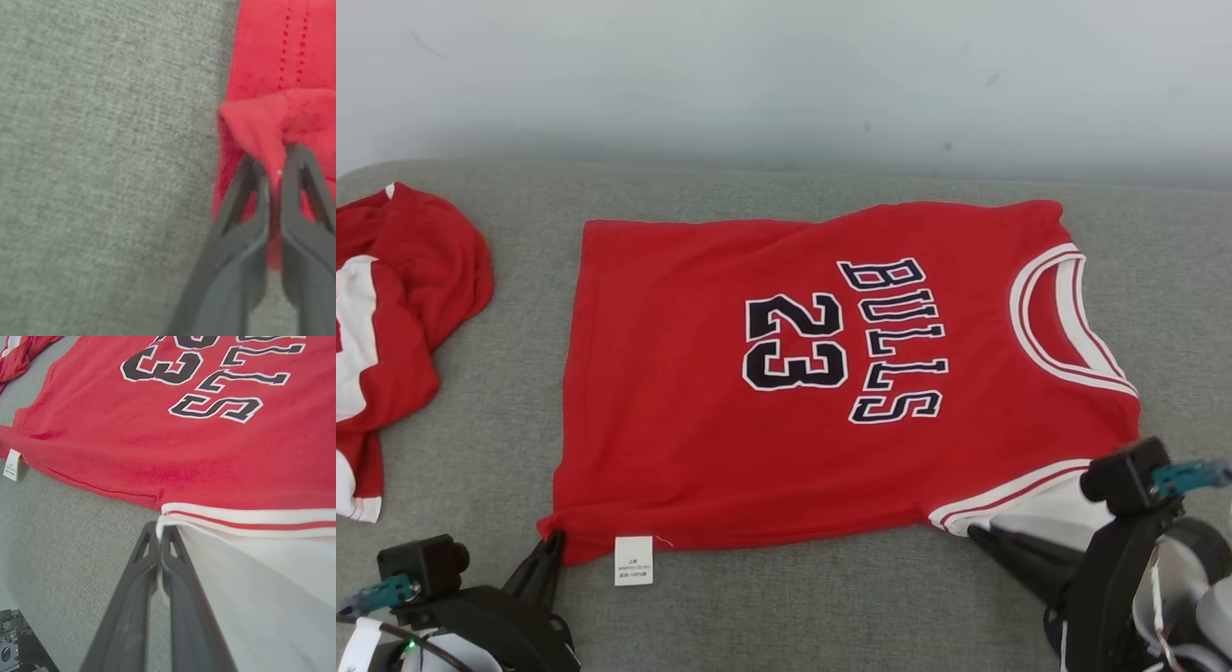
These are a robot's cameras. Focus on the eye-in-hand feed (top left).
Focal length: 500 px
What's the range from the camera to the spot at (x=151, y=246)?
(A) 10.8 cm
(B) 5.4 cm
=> A
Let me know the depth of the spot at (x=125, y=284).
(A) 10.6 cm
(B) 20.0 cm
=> A
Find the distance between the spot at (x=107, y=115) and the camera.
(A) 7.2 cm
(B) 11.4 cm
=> B
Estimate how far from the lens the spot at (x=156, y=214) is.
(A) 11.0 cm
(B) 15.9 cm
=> A
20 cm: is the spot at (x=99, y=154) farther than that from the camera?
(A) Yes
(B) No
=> B
